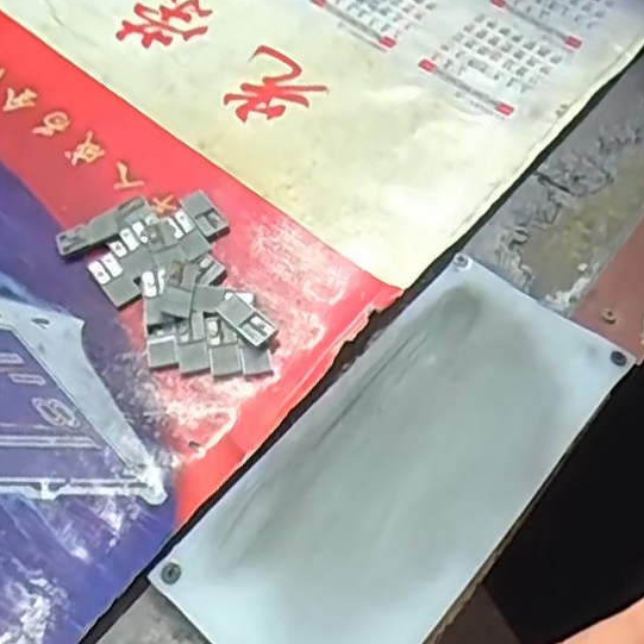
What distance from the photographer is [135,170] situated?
1.331ft

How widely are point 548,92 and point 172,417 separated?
0.879 feet

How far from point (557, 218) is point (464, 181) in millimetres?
50

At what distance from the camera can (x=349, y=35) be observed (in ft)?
1.502

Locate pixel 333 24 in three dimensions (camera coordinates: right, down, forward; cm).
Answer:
(0.7, -17.7, 46.0)

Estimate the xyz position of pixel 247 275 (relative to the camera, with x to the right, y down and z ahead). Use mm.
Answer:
(-35, -22, 371)

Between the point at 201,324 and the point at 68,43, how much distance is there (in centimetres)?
21.0

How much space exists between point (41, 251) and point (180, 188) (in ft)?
0.239

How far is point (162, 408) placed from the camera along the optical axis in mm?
338

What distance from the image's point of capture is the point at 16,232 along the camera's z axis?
15.27 inches

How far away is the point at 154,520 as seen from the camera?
1.028 ft

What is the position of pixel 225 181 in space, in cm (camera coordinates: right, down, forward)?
(-4.9, -7.1, 39.9)

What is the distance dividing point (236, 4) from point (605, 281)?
27.4 centimetres

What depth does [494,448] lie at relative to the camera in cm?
32.2

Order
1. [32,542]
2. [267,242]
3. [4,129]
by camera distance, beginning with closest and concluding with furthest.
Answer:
[32,542] → [267,242] → [4,129]

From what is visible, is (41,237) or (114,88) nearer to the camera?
(41,237)

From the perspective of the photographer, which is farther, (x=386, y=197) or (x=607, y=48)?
(x=607, y=48)

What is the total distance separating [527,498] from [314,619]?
0.096 metres

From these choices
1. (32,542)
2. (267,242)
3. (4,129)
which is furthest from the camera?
(4,129)

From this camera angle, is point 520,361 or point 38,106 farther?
point 38,106

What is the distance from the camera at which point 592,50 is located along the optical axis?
450 mm

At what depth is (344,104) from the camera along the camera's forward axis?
1.400 feet

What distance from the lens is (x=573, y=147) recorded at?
16.03 inches
